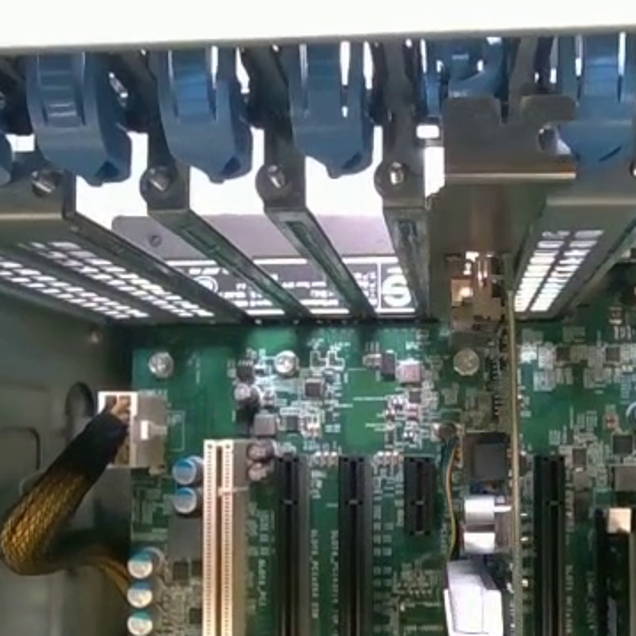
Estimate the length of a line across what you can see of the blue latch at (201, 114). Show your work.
Real size ≈ 1.2 cm
Edge pixels: (162, 121), (242, 107)
Size in pixels = sqrt((242 - 162)^2 + (121 - 107)^2) = 81 px
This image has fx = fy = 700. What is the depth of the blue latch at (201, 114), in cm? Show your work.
Distance from the camera = focal length * real size / size in pixels = 700 * 1.2 / 81 = 10.4 cm
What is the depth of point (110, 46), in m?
0.078
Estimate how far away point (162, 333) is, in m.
0.231
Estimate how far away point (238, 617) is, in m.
0.218
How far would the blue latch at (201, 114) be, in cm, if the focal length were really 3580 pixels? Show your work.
Distance from the camera = focal length * real size / size in pixels = 3580 * 1.2 / 81 = 53.0 cm
